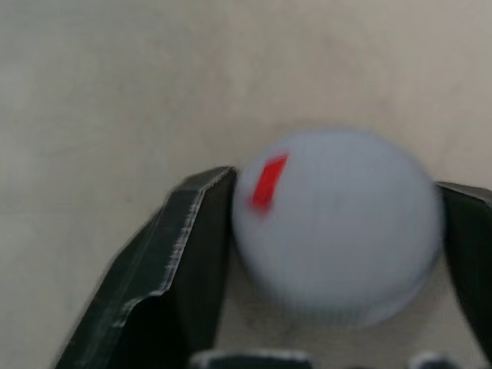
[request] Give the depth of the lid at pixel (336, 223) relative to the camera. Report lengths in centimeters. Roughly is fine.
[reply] 8 cm.
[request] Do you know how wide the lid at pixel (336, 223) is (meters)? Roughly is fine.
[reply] 0.05 m.
